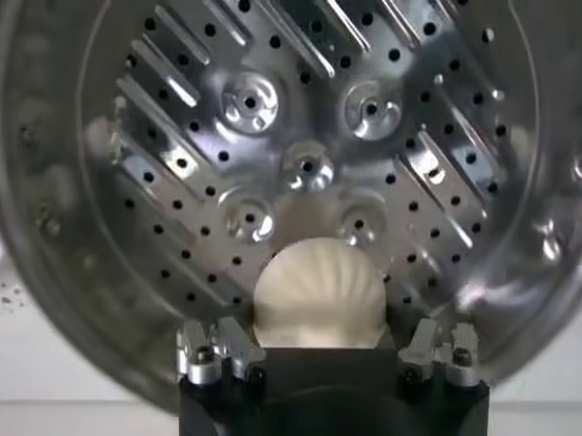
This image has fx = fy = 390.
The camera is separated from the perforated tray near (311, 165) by 242 millimetres.
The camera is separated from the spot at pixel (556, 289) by 202 millimetres.
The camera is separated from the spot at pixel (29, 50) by 175 millimetres.
